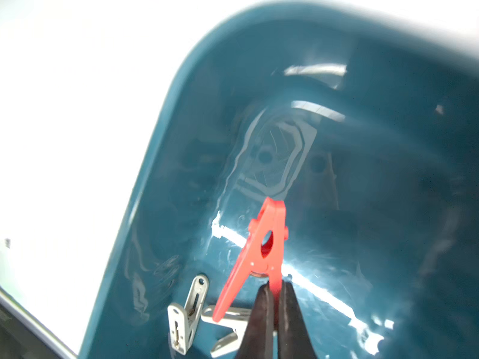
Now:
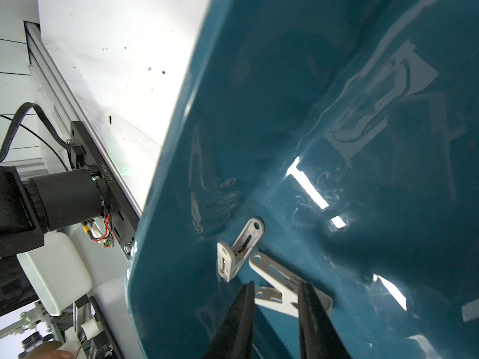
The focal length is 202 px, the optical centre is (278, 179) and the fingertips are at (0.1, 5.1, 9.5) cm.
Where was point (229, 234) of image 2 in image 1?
[177, 301]
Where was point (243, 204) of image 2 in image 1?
[184, 267]
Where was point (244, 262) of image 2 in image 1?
[197, 322]
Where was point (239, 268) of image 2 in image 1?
[193, 332]
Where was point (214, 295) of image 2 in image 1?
out of view
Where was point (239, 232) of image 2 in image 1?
[186, 295]
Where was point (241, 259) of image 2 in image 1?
[193, 320]
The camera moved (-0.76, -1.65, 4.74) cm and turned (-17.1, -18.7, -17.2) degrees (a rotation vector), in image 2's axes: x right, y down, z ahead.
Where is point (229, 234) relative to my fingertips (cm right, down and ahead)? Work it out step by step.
Match in image 1: (177, 301)
Lens distortion: small, but non-square pixels can throw off triangulation
Depth: about 13.9 cm
Right of the camera: about -3.4 cm
Down from the camera: about 3.5 cm
Offset = (right, down, depth) - fingertips = (-3.4, 3.5, 13.9) - (0.1, 5.1, 9.5) = (-3.5, -1.6, 4.4) cm
If I closed now, would that point be between the fingertips? no
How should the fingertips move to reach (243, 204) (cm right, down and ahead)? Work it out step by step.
Match in image 1: (184, 267)
Lens distortion: small, but non-square pixels can throw off triangulation
Depth: about 12.6 cm
Right of the camera: about -2.2 cm
Down from the camera: about 1.4 cm
Offset = (right, down, depth) - fingertips = (-2.2, 1.4, 12.6) - (0.1, 5.1, 9.5) = (-2.3, -3.7, 3.1) cm
If I closed now, would that point be between the fingertips? no
